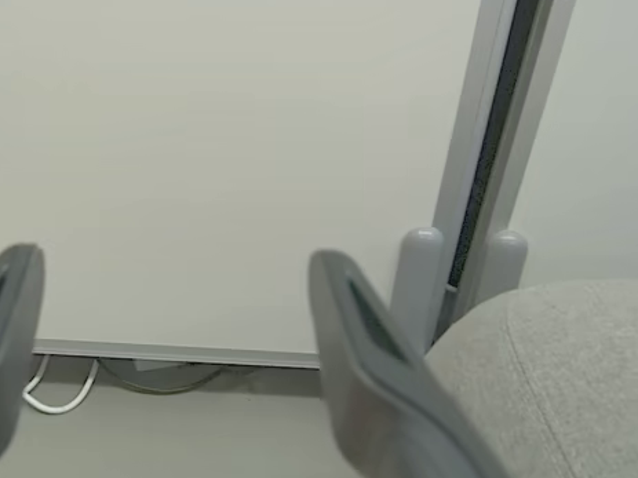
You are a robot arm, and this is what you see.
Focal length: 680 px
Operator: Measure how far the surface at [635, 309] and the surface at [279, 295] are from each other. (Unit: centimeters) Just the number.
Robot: 37.6
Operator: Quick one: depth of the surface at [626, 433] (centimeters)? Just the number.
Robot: 30.5
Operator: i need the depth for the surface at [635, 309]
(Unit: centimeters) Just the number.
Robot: 39.2
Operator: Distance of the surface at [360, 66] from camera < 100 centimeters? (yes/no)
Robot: Yes
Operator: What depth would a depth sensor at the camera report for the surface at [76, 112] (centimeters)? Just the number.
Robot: 58.2
